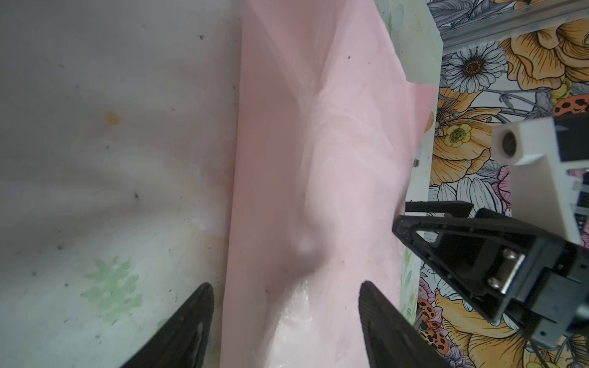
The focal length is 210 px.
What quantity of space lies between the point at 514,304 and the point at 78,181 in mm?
276

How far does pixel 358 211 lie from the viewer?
0.410 feet

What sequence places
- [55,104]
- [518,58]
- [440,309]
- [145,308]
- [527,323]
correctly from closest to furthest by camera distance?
1. [55,104]
2. [145,308]
3. [527,323]
4. [518,58]
5. [440,309]

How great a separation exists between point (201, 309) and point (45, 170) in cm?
9.0

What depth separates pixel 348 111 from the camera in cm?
9.5

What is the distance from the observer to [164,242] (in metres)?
0.124

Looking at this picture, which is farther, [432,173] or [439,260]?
[432,173]

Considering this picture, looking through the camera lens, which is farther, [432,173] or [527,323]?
[432,173]

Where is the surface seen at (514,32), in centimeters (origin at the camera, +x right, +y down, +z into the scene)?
(52.7, -33.9, 50.5)

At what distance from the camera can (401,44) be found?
350 millimetres

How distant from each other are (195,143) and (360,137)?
0.100 metres

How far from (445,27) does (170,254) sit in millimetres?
768

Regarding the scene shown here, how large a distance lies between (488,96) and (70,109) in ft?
2.540

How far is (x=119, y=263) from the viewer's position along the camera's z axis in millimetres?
110

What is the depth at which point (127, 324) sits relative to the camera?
4.55 inches

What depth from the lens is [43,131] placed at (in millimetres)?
86

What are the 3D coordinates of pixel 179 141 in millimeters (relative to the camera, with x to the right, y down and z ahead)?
(-70, -24, 124)

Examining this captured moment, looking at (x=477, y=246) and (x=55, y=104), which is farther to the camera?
(x=477, y=246)

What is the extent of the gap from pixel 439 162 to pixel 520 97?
0.209m

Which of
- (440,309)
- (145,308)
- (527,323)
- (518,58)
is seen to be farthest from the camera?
(440,309)

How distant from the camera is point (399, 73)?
131 millimetres

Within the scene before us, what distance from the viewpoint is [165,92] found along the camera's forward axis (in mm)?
116

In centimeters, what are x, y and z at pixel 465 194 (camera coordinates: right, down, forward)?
(46.5, 2.4, 58.2)
